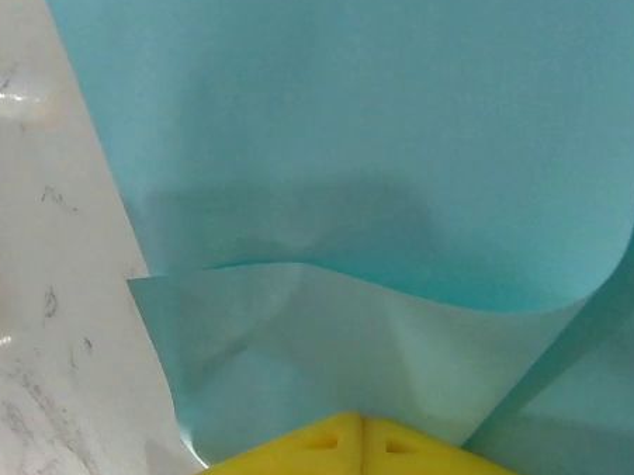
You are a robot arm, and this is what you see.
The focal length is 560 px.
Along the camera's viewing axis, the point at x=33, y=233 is 18.6 cm out.
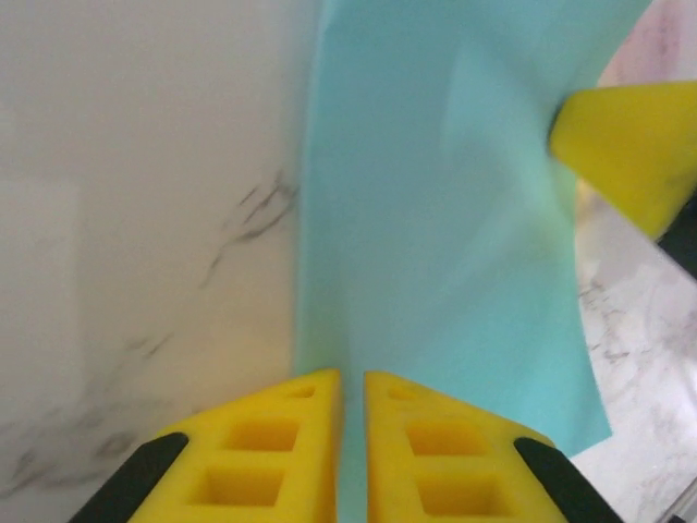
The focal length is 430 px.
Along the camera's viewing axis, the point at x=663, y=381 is 25.6 cm out.
